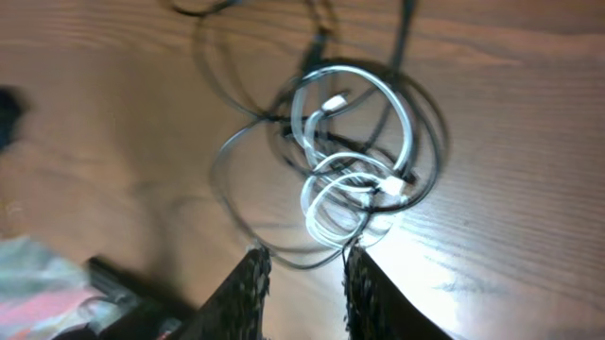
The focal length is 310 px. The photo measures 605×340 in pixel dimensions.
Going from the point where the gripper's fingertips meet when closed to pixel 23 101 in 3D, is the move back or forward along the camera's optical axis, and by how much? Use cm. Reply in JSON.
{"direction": "forward", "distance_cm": 7.7}

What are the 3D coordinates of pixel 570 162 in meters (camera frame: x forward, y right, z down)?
(0.217, 0.193, -0.004)

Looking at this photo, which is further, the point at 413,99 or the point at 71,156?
the point at 71,156

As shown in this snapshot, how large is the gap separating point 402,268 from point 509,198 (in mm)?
114

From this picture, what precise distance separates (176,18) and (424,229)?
36.3 centimetres

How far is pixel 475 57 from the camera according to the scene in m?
0.231

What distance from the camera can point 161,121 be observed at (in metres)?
0.419

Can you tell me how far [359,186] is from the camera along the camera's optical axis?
0.299m

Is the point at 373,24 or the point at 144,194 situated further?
the point at 144,194

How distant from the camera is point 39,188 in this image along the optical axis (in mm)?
660

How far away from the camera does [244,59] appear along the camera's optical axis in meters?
0.331

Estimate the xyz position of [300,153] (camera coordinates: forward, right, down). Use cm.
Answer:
(32.3, 0.1, -1.6)

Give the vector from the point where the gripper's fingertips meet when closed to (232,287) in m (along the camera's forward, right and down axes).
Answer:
(-0.020, -0.016, -0.006)

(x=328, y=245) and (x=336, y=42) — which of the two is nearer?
(x=336, y=42)

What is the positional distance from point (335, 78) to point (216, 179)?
20.1cm

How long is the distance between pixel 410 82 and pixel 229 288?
236mm

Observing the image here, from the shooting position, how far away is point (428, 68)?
0.812 feet

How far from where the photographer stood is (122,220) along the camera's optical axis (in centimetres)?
52.4

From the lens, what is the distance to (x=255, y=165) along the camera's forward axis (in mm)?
355

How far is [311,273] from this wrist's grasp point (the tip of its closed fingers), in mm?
270

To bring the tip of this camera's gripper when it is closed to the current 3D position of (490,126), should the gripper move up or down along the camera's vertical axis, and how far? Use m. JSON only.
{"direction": "up", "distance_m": 0.068}

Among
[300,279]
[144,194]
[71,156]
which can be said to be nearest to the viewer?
[300,279]

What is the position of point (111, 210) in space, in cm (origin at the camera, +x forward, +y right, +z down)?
(53.4, -33.0, 7.3)

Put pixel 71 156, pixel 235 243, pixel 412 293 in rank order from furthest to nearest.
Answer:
1. pixel 71 156
2. pixel 235 243
3. pixel 412 293

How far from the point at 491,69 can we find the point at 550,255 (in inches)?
5.92

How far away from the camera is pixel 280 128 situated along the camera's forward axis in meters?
0.328

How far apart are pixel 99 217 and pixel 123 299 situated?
6.10 inches
